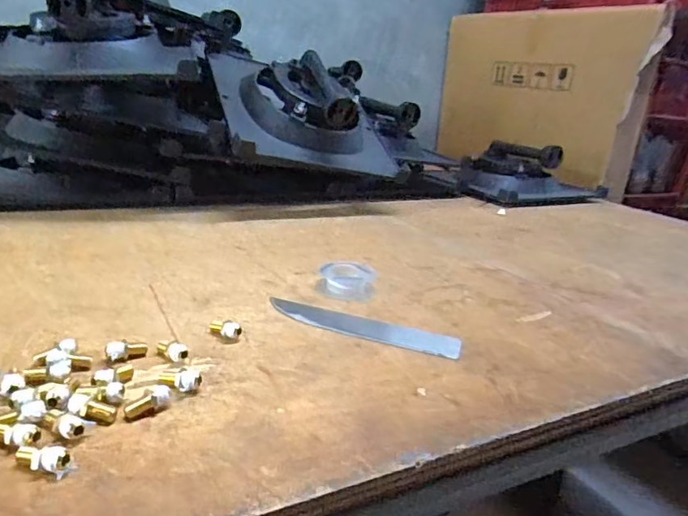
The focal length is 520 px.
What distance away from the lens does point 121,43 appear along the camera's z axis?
26.11 inches

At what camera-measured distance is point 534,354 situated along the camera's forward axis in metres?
0.440

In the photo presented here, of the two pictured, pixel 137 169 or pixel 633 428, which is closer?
pixel 633 428

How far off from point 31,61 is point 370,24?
1.062 metres

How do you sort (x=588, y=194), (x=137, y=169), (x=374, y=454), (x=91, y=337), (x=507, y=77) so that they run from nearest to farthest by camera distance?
(x=374, y=454)
(x=91, y=337)
(x=137, y=169)
(x=588, y=194)
(x=507, y=77)

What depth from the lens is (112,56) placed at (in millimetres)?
650

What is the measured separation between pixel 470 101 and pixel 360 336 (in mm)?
1267

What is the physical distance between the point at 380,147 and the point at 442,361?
0.567 meters

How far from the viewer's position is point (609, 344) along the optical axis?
0.473 meters

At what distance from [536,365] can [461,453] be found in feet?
0.465

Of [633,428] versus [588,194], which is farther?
[588,194]

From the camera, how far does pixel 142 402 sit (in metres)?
0.309

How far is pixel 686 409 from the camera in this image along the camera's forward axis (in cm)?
44.9

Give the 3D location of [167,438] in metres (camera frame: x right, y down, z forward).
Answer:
(-0.103, 0.105, 0.295)

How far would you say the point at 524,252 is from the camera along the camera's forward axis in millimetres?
716

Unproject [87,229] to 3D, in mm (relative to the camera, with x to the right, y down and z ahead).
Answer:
(-328, -37, 643)

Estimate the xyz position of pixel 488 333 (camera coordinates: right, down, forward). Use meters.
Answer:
(0.128, 0.067, 0.471)

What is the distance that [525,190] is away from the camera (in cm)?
107.5

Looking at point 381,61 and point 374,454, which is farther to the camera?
point 381,61

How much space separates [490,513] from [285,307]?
787mm

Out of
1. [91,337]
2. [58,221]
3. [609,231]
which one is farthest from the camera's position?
[609,231]

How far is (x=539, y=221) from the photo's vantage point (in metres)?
0.912

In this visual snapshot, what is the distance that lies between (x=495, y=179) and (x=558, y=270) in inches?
18.46
